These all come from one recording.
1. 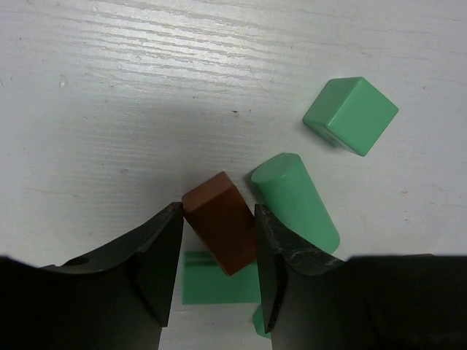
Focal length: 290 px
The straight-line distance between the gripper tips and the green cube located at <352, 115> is 8.2 centimeters.
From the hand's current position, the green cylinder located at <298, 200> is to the right.
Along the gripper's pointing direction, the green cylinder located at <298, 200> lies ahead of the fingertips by 0.6 centimeters.
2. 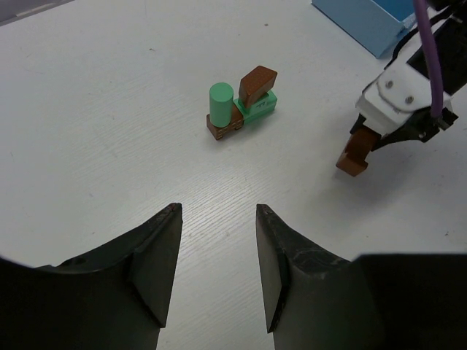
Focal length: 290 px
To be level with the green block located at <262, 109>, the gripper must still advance 25.4 centimeters.
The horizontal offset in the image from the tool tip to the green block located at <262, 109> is 5.2 centimeters to the right.
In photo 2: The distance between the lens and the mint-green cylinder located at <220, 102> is 34.2 centimeters.
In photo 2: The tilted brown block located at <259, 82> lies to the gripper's right.
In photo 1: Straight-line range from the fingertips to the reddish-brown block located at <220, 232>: 1.2 centimeters.
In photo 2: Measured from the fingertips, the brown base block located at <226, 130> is 27.2 centimeters away.
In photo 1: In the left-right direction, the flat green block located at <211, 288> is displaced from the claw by 0.4 centimeters to the left.
